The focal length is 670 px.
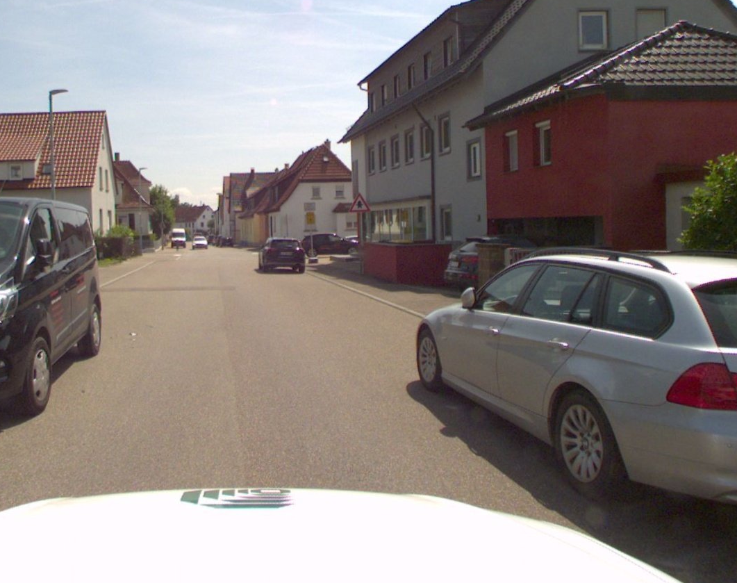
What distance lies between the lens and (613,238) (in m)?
16.3

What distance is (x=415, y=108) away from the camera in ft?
91.2

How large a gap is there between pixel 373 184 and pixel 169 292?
1787cm

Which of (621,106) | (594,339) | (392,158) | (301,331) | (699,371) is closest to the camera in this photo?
(699,371)

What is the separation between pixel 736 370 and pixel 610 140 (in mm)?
13321

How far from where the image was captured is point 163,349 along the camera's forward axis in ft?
29.2

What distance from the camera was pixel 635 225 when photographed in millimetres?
16390

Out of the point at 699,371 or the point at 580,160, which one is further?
the point at 580,160

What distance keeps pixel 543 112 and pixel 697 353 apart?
15.9 metres

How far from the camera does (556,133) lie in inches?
712

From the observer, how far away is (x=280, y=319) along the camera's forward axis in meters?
12.4

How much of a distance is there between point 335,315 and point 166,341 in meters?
4.47

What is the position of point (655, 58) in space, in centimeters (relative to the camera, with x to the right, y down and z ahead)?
(679, -569, 1795)

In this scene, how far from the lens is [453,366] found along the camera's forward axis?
6.56 meters

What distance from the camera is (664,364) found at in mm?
3896

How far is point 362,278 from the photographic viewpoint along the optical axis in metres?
23.7

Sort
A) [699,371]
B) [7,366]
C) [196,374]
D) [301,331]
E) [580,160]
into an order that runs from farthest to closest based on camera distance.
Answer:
[580,160], [301,331], [196,374], [7,366], [699,371]

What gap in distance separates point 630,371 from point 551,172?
15.1 m

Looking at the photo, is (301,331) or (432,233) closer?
(301,331)

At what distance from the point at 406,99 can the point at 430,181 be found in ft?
12.4

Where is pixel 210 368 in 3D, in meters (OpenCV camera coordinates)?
(-1.82, 0.87, 7.56)

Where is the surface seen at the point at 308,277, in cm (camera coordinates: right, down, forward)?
(-247, -55, 2602)

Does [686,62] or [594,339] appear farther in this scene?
[686,62]
